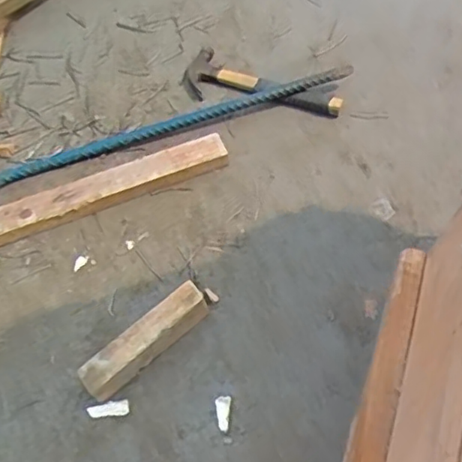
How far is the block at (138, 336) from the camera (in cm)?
90.9
